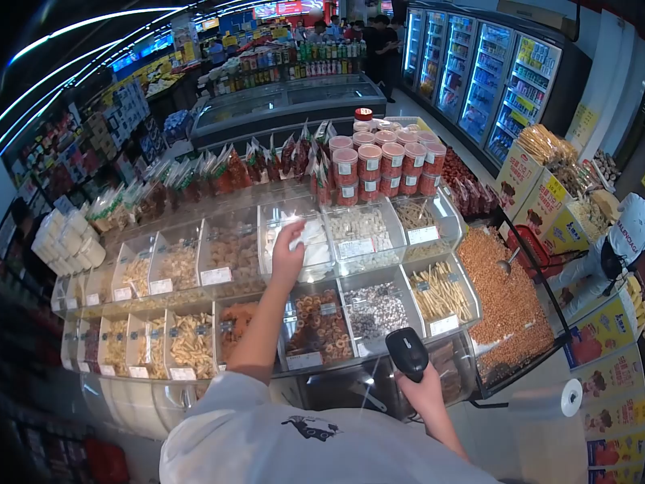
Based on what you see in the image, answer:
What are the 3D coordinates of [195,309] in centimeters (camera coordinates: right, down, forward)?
(-44.6, 23.0, 76.1)

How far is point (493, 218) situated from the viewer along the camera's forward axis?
1.142 metres

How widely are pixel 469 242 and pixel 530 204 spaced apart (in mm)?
1493

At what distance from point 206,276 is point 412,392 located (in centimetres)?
58.1

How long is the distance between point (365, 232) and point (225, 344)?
56.9 cm

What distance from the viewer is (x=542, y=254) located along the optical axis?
4.725 ft

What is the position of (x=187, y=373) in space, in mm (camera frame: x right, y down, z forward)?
(-414, 386, 583)

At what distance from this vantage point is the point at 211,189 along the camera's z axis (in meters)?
0.779

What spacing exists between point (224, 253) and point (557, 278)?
2067 millimetres

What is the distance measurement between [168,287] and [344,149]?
2.104 ft

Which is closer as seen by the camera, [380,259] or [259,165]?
[380,259]

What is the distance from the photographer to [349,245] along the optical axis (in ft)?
2.129

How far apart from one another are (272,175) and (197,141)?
2.189 m

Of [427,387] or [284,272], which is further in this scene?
[284,272]

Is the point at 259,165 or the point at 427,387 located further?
the point at 259,165

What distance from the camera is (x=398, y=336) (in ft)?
1.407

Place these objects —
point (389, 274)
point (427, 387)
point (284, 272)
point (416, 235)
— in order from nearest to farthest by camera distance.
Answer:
point (427, 387), point (284, 272), point (416, 235), point (389, 274)

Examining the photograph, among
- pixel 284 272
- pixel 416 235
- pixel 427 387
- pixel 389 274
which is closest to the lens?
pixel 427 387

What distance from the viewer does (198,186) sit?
2.572ft

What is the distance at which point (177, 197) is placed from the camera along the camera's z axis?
75.9cm

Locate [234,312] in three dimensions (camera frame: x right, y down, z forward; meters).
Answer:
(-0.280, 0.218, 0.722)

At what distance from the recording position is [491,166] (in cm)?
235.6

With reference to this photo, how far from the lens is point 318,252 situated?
2.317ft
